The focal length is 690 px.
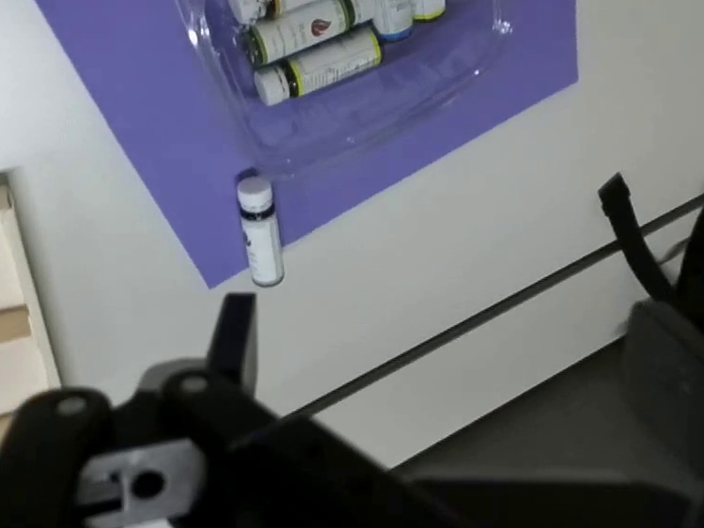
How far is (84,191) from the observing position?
406 millimetres

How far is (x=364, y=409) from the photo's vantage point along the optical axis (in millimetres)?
690

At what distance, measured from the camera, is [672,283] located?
2.686 feet

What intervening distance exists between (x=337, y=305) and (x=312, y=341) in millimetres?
40

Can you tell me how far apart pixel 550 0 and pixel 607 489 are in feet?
1.538

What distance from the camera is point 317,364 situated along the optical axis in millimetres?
614

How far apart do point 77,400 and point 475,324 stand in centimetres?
61.8

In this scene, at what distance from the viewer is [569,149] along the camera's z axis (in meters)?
0.610

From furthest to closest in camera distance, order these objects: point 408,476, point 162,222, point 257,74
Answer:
point 408,476 > point 162,222 > point 257,74

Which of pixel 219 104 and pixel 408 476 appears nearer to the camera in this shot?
pixel 219 104

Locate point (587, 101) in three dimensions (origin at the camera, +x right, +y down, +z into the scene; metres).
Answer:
(0.196, -0.136, 0.585)

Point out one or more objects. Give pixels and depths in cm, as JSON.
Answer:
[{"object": "loose bottle", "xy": [260, 237], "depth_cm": 45.8}]

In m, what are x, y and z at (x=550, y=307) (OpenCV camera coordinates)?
(0.210, 0.046, 0.750)

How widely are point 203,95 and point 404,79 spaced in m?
0.141

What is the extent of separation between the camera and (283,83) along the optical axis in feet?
1.320

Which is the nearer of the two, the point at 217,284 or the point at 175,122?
the point at 175,122

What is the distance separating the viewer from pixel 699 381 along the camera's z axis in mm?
134

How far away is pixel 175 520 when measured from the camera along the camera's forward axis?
0.116m
